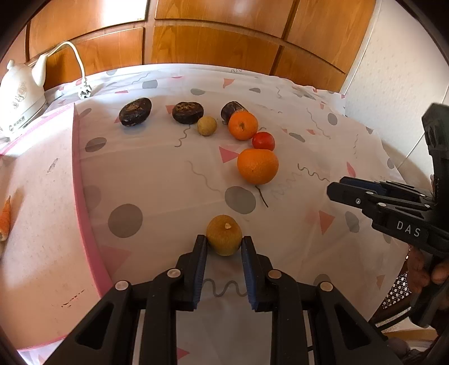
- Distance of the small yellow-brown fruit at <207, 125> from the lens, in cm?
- 20.2 cm
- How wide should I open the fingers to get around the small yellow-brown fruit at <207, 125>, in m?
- 0.026 m
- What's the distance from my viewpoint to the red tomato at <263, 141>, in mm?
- 202 mm
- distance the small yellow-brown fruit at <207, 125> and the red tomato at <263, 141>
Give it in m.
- 0.072 m
